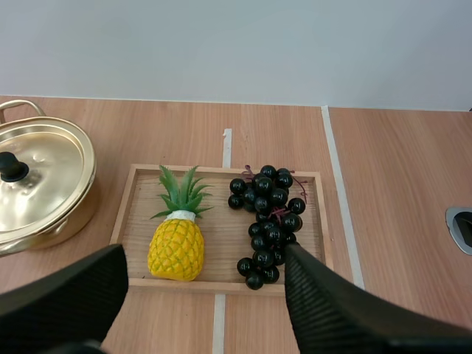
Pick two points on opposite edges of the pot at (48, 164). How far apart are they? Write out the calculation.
True size ≈ 16.2 cm
Opposite edges: (49, 117), (49, 246)
Apparent size = 246 - 117 = 129 px
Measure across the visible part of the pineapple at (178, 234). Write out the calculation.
True size ≈ 12.4 cm
Opposite edges: (172, 278), (187, 171)
Apparent size = √((187 - 172)² + (278 - 171)²) = 108 px
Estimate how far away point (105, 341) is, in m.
0.301
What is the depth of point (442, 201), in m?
0.400
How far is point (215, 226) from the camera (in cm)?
36.3
